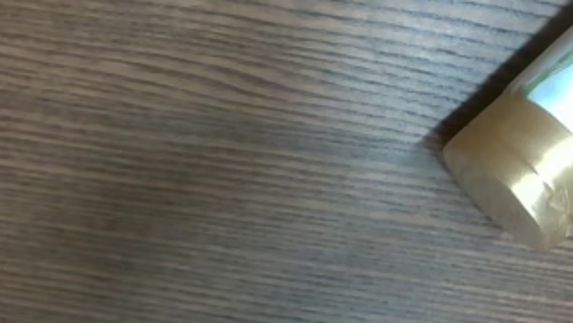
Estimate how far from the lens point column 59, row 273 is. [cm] about 22.8 centimetres
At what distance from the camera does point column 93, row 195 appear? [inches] about 8.8 inches
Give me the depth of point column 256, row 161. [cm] about 22.0 centimetres
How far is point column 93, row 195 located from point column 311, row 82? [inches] about 3.7 inches
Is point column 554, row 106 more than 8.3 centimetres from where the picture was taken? yes
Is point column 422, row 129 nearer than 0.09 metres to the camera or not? no
